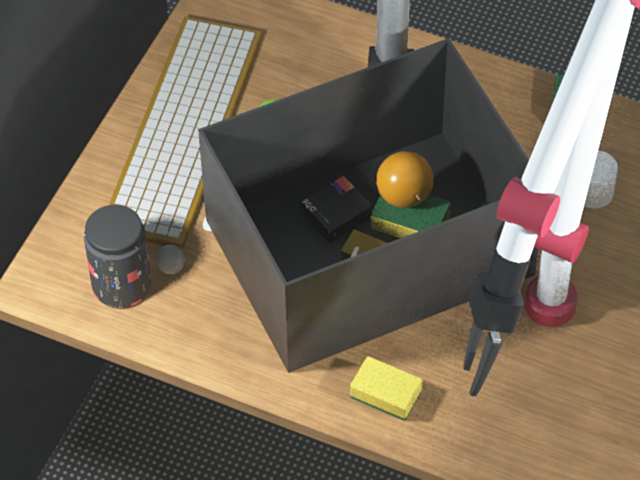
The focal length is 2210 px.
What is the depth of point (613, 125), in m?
3.42
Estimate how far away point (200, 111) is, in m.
3.43
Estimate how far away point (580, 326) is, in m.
3.20
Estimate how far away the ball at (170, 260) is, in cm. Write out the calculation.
Actual size ~ 4.1 cm
Edges: (170, 245), (170, 273)
Apparent size = 273 - 245 = 28 px
Depth = focal length * actual size / apparent size = 2210 * 4.1 / 28 = 323.6 cm
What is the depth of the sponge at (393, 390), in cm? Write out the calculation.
Actual size ~ 9.1 cm
Edges: (356, 375), (415, 400)
Apparent size = sqrt((415 - 356)**2 + (400 - 375)**2) = 64 px
Depth = focal length * actual size / apparent size = 2210 * 9.1 / 64 = 314.2 cm
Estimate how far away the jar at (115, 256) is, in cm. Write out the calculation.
Actual size ~ 8.7 cm
Edges: (87, 261), (147, 251)
Apparent size = sqrt((147 - 87)**2 + (261 - 251)**2) = 61 px
Depth = focal length * actual size / apparent size = 2210 * 8.7 / 61 = 315.2 cm
